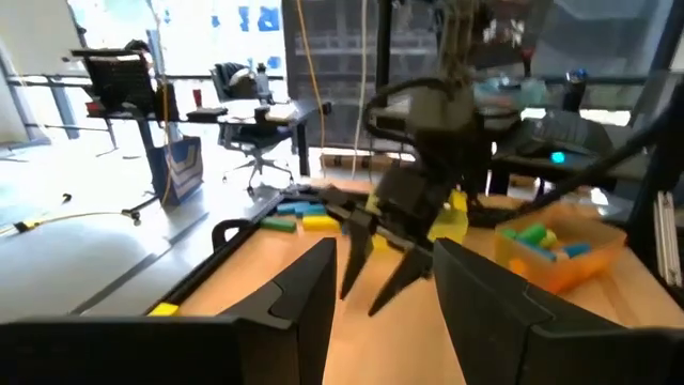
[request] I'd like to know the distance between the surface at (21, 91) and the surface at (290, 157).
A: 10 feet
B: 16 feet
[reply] A
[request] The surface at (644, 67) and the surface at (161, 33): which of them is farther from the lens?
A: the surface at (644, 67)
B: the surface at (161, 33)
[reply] B
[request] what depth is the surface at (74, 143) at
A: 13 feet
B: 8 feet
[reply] A
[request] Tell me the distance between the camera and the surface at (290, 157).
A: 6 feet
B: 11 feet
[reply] B
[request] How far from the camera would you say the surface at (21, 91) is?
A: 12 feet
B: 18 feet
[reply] A
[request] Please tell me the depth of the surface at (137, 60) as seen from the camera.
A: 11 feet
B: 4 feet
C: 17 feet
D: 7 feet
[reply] D
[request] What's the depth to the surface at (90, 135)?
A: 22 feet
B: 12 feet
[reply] B
